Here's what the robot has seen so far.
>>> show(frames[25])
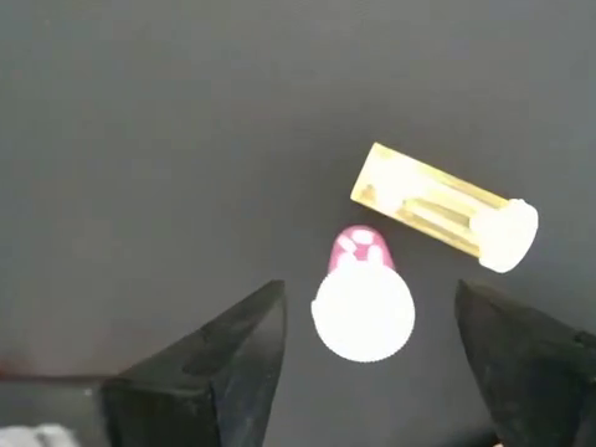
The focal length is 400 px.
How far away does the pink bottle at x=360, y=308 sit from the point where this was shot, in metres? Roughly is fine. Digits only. 0.11
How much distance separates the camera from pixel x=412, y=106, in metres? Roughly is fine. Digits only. 0.15
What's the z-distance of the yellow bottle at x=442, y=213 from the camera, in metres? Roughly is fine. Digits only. 0.14
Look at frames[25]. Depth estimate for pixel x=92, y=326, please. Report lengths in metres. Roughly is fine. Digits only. 0.19
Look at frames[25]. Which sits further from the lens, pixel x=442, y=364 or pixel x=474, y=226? pixel x=442, y=364
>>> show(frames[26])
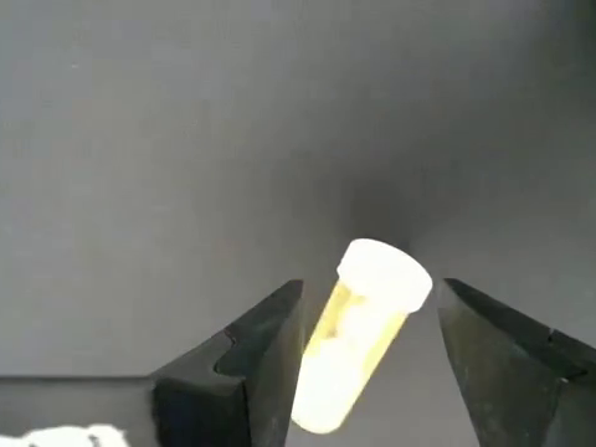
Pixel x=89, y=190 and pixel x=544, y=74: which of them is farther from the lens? pixel x=89, y=190
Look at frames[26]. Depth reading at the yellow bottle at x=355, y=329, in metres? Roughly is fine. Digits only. 0.11
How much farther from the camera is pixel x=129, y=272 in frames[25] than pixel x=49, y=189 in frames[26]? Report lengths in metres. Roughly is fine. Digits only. 0.04
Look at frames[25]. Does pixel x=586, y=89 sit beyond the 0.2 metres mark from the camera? No.
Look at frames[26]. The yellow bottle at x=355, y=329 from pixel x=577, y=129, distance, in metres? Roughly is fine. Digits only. 0.09
